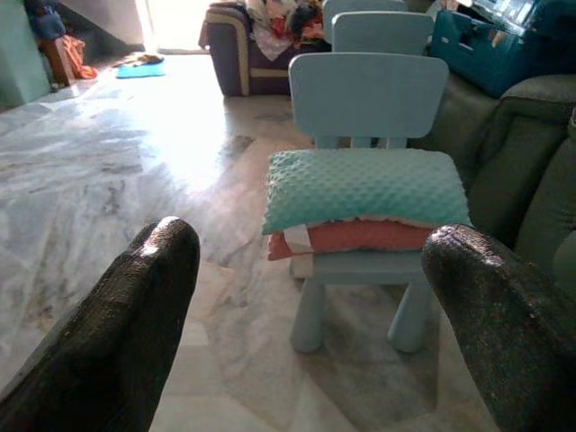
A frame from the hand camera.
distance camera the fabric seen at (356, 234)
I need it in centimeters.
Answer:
Estimated at 76 cm.
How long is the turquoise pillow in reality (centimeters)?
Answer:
Somewhere around 41 cm.
